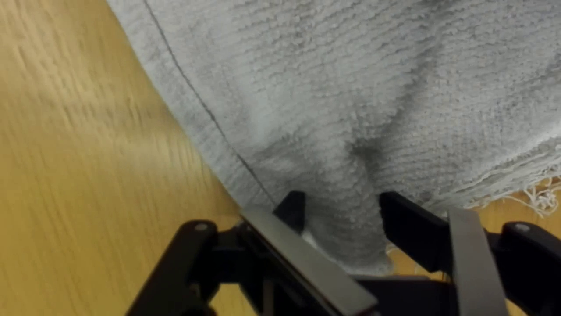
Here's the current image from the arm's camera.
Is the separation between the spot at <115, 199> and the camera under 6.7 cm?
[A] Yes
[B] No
[B]

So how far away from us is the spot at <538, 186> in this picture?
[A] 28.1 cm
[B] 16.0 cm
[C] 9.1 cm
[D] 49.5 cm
[B]

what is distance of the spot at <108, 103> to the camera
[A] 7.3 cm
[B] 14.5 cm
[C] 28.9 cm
[B]

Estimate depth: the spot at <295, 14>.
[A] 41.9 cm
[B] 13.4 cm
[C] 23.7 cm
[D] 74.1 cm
[B]

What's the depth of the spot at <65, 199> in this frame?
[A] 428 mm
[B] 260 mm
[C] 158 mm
[C]

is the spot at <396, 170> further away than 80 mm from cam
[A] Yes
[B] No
[A]

